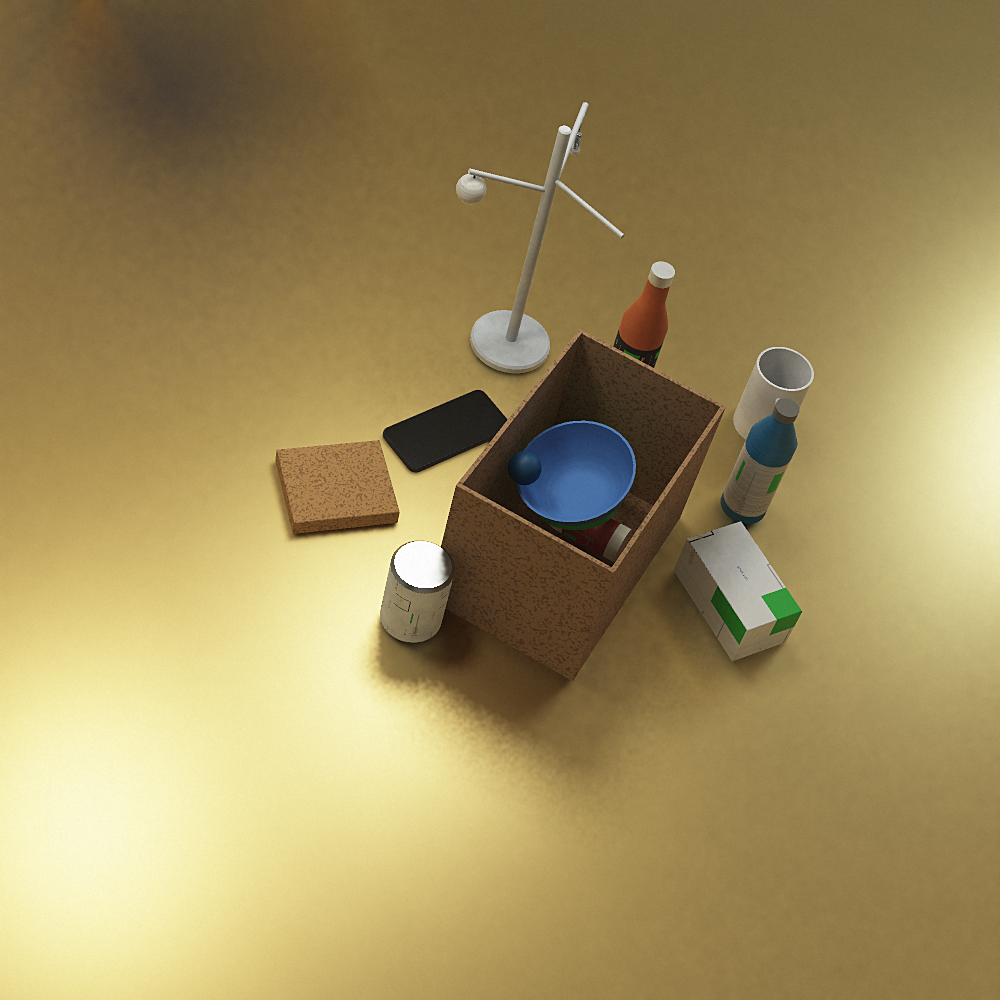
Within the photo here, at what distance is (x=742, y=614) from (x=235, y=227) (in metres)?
0.900

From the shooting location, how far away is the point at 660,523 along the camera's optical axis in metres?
2.119

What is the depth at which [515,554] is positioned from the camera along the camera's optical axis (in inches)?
79.12

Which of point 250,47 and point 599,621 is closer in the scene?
point 599,621

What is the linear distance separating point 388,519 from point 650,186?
30.61 inches

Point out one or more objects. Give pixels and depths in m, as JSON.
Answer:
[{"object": "bottle", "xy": [761, 464], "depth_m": 2.219}, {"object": "mug", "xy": [772, 385], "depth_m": 2.313}]

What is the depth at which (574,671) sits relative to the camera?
210.0cm

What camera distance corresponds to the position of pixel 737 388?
245.6cm

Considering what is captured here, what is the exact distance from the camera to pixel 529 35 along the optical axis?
2.858 m

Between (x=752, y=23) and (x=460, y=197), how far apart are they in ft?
3.349

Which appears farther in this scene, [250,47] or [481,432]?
[250,47]

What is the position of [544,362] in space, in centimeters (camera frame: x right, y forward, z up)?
(6.0, 242.4, 18.6)

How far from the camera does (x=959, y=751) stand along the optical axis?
2.148m

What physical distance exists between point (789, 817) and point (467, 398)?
68.8 centimetres

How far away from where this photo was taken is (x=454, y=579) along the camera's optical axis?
209.9 cm

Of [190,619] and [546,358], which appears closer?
[190,619]

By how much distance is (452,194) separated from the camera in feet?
8.522

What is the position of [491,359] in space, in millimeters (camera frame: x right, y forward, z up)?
(-11, 2391, 187)
